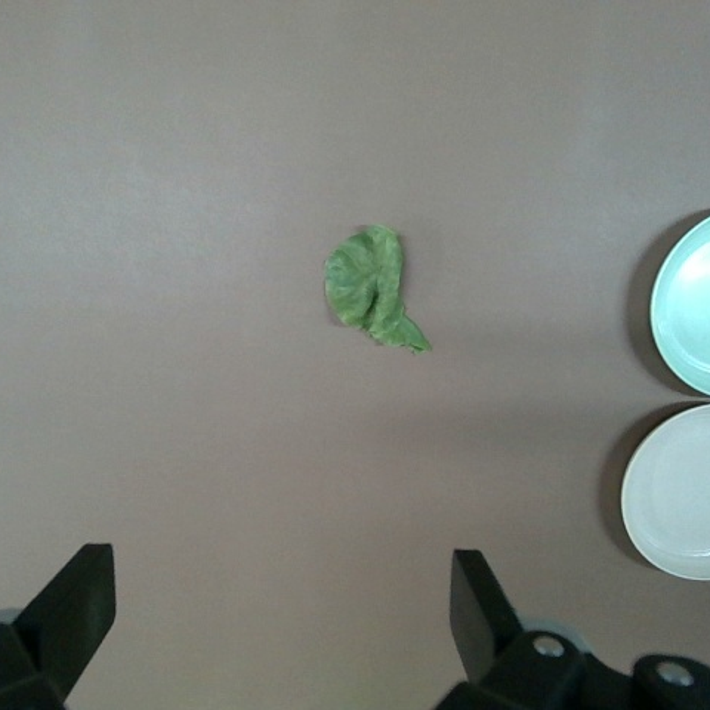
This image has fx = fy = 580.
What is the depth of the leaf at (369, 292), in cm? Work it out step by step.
Real size ≈ 11.4 cm
Edges: (353, 237), (385, 343)
Size in the image = √((385 - 353)² + (343 - 237)²) = 111 px
Distance from the camera = focal length · real size / size in the image = 580 · 11.4 / 111 = 59.6 cm
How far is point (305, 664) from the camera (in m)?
0.664
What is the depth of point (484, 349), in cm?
60.6
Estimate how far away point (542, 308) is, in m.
0.598
